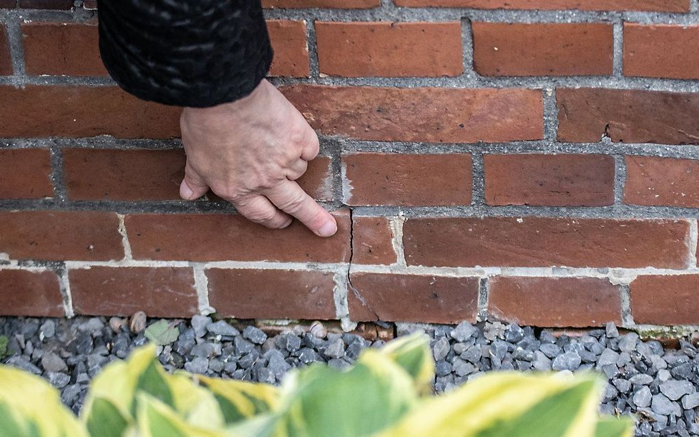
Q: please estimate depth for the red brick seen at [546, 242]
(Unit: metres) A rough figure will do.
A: The depth is 0.70m.
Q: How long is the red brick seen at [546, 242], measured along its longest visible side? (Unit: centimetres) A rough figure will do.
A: About 21cm, I think.
